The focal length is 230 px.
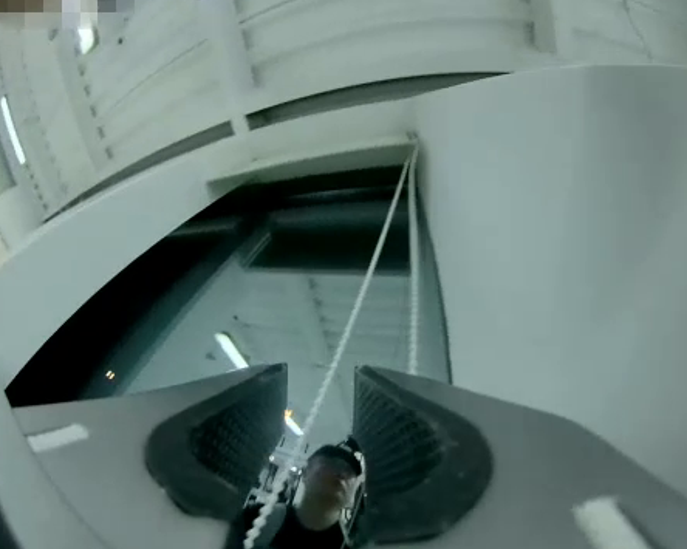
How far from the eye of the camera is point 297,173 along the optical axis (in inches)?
40.49

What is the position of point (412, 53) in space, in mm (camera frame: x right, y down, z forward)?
(353, -1034, 822)

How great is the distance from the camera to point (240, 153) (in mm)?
923

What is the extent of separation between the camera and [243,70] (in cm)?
91.3

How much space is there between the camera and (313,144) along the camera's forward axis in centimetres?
94.5

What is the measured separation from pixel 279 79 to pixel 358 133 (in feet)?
2.02

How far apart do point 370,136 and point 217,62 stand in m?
0.92

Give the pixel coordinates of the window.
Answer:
(277, 314)

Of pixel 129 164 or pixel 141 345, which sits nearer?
pixel 141 345

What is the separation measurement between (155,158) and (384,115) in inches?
60.91

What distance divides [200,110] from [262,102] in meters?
0.57

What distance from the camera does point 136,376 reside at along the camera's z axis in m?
0.49

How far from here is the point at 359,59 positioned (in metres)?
0.88

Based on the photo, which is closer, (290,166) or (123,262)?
(123,262)

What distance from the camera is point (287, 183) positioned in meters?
1.06

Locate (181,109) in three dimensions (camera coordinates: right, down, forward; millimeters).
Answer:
(-1061, -1092, 1117)

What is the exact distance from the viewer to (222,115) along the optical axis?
98.9 cm

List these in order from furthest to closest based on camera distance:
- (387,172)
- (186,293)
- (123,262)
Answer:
(387,172) > (186,293) > (123,262)
